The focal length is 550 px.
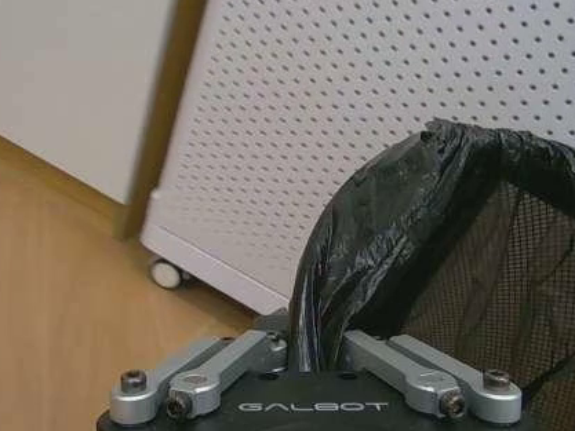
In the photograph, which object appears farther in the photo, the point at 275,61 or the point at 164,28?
the point at 164,28

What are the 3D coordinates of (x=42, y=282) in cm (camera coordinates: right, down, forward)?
(-31.7, 8.7, 68.9)

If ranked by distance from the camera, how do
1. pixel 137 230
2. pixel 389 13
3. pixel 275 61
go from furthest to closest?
pixel 137 230 → pixel 275 61 → pixel 389 13

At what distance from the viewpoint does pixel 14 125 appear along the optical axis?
795 mm

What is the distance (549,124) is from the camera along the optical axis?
1.673 feet

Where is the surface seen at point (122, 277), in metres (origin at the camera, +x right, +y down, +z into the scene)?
(-0.232, 0.087, 0.754)

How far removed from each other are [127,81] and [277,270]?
1.024 ft

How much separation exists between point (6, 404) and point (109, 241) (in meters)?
0.314

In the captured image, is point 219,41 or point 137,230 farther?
point 137,230

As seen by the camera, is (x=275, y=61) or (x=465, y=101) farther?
(x=275, y=61)

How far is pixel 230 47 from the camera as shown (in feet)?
1.957

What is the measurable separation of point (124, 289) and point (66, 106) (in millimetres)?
269

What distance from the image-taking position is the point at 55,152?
0.783 metres

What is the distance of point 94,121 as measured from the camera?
73.6 centimetres

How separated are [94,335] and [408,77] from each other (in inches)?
18.34

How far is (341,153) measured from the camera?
59.3 cm

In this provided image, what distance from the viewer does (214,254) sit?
70.2 cm

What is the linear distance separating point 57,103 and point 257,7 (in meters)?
0.350

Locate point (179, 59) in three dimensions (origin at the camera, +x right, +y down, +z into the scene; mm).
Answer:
(-139, -201, 688)

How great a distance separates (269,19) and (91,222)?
447 mm

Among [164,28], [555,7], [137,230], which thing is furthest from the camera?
[137,230]

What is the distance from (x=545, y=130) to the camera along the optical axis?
0.514 meters

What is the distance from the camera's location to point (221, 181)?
661 millimetres
